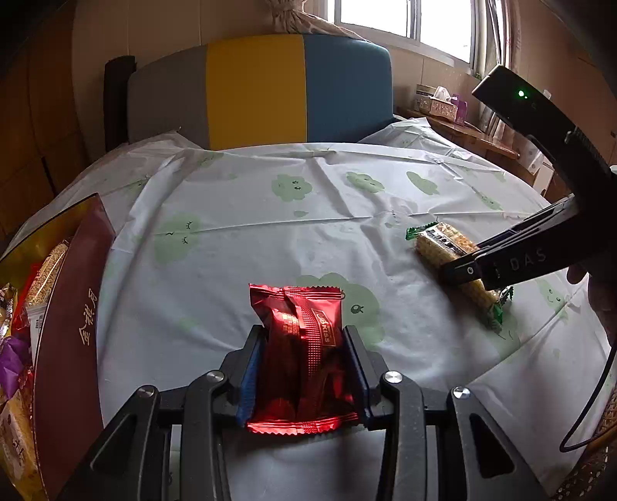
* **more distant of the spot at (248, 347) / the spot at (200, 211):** The spot at (200, 211)
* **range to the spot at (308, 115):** 75.8 cm
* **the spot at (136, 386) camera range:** 9.3 cm
